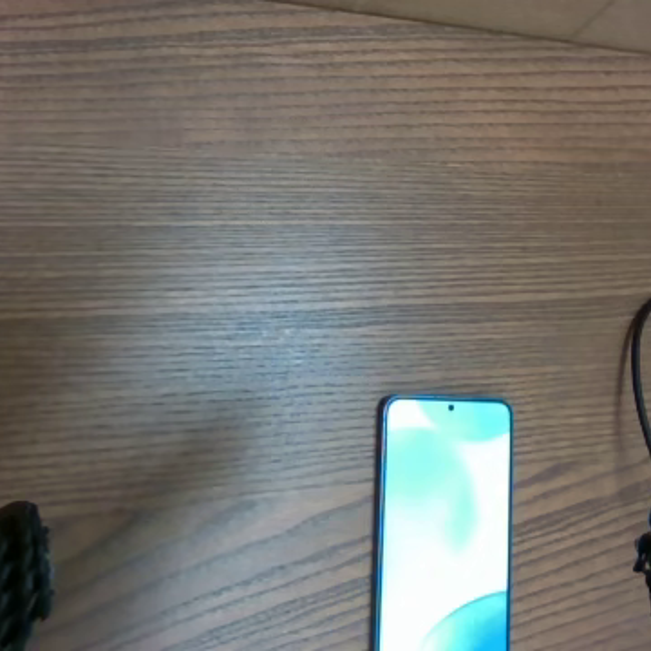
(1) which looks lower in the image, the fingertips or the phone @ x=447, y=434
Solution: the fingertips
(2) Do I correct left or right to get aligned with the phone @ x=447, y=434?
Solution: right
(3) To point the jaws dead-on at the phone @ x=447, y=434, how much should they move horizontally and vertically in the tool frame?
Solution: 61 millimetres to the right / 114 millimetres down
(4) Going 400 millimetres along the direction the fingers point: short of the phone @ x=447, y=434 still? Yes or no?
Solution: no
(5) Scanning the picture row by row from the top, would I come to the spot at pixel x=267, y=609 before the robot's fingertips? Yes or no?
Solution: no
